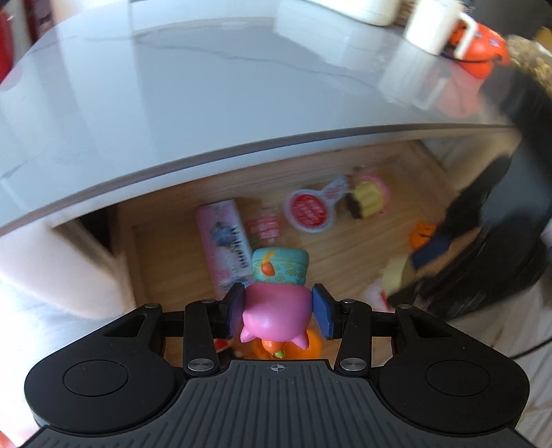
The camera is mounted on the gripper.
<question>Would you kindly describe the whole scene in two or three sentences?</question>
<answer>An open drawer with a light wooden interior holds a scattering of small, colorful objects beneath a smooth, pale grey surface. A pink and teal item is near the middle, just above a black device shaped like a game controller. Blurry dark shapes that look like gripper fingers reach in from the right.</answer>
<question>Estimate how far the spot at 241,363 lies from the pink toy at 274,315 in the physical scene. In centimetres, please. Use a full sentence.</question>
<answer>The distance from the pink toy at 274,315 to the spot at 241,363 is 6.0 cm.</answer>
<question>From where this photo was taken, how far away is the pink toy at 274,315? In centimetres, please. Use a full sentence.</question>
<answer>The camera depth at the pink toy at 274,315 is 12.1 cm.</answer>
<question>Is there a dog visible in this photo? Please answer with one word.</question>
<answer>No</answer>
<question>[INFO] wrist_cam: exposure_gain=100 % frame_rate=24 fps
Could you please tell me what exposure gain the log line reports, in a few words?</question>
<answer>100 %</answer>
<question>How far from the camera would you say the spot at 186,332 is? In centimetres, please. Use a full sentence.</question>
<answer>In camera coordinates, the spot at 186,332 has a depth of 7.6 cm.</answer>
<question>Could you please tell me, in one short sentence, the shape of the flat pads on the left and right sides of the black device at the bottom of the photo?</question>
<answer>The flat pads are round.</answer>
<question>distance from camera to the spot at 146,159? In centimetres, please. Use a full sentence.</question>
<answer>The distance between the camera and the spot at 146,159 comes out to 11.0 cm.</answer>
